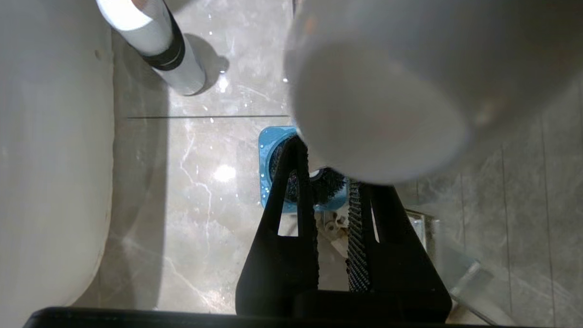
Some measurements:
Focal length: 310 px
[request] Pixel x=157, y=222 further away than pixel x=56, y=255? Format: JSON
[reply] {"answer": true}
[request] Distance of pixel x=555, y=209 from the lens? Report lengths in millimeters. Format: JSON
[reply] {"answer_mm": 564}
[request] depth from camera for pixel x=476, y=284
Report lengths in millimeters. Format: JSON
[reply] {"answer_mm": 552}
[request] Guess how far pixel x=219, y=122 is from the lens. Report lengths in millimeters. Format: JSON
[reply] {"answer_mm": 528}
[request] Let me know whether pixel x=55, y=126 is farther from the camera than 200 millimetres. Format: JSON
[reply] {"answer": true}
